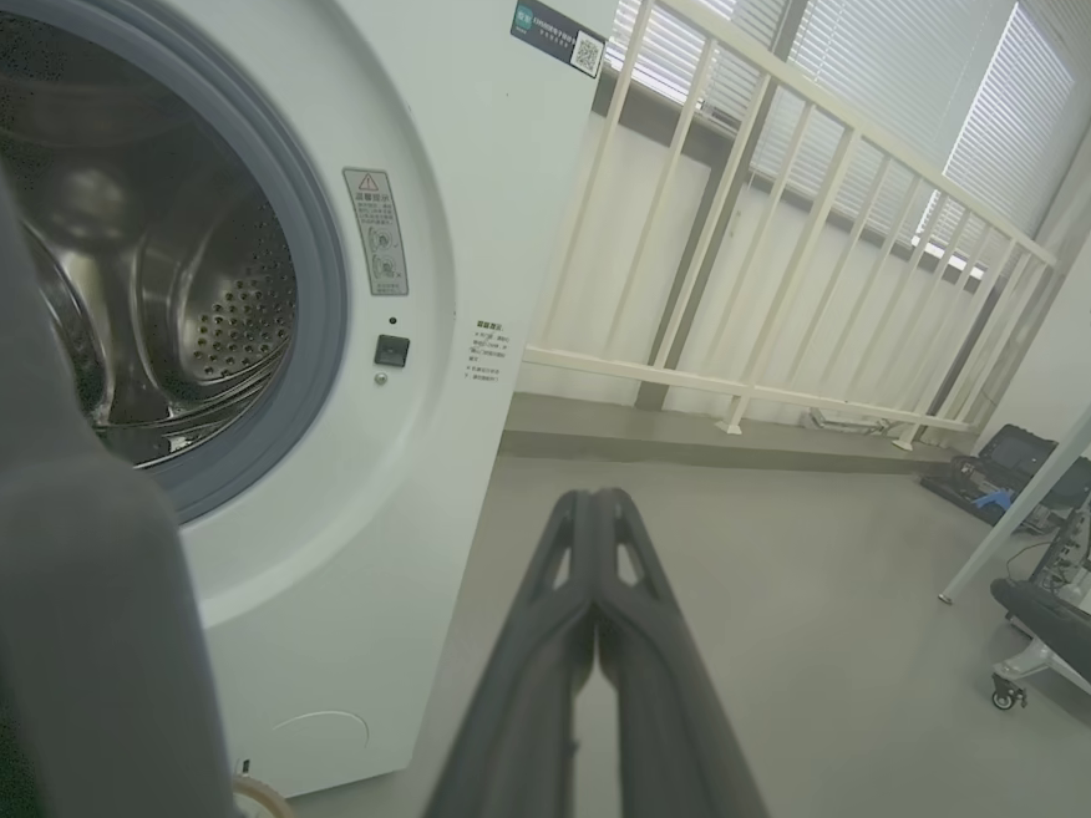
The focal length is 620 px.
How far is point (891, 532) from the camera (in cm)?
163.7
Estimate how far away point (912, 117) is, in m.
1.607
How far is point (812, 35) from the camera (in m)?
1.366
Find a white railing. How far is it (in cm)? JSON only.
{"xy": [918, 336], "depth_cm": 193.9}
